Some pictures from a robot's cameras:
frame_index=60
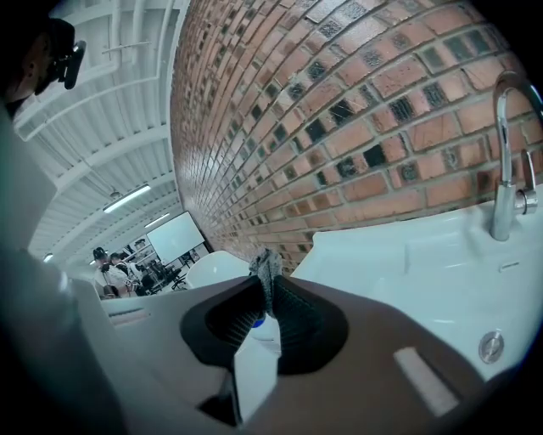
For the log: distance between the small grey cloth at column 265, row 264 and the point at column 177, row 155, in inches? 75.6 inches
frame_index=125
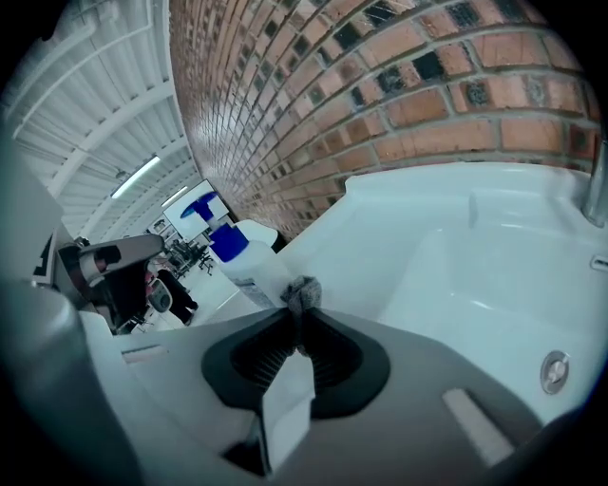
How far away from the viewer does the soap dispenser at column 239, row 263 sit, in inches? 4.2 inches
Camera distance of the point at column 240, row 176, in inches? 39.6 inches
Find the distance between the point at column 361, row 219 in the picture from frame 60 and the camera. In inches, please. 11.9 inches
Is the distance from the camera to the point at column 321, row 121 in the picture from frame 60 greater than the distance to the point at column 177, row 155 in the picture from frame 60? no
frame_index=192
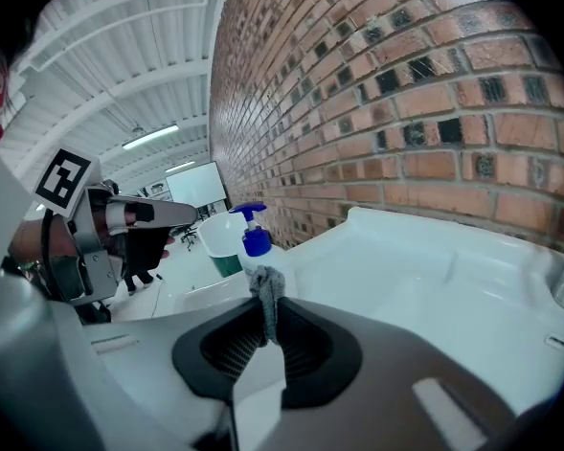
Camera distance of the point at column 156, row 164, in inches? 116.7 inches
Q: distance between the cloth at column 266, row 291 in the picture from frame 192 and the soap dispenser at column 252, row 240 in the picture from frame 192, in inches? 2.4 inches
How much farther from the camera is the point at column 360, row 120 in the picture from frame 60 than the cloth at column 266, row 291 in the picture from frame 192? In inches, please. 3.9 inches
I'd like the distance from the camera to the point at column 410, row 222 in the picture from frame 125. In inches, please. 8.0 inches
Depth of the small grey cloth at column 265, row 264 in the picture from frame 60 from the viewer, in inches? 4.1 inches
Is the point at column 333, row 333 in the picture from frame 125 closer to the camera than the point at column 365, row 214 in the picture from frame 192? yes
